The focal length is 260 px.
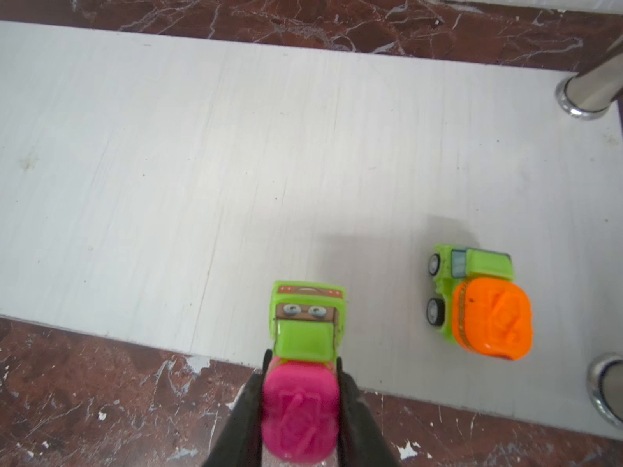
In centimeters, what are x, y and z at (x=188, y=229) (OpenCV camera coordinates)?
(-7.4, -0.2, 15.4)

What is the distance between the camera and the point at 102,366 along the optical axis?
7.59 inches

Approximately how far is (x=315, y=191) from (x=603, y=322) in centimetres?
16.2

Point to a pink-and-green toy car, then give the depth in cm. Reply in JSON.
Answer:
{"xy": [302, 408], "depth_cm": 8.0}

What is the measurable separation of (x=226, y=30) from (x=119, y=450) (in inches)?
14.44

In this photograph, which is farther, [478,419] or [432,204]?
[478,419]

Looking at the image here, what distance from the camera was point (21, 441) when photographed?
0.18m

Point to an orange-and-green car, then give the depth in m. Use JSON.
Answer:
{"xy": [478, 308], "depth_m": 0.112}

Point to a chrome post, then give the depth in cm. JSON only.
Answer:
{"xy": [595, 88], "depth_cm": 16.6}

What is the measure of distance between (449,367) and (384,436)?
86 millimetres

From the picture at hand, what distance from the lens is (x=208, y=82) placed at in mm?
182

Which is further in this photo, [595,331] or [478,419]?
[478,419]

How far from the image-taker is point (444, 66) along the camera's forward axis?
0.610 ft

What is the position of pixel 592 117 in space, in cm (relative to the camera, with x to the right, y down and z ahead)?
(17.2, -6.7, 17.5)

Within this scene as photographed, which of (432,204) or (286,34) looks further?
(286,34)

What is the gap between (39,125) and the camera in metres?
0.17

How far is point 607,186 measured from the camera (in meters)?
0.16

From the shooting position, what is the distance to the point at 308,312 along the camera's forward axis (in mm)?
97

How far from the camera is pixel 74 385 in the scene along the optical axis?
189 mm

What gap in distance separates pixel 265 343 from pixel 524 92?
0.718 ft
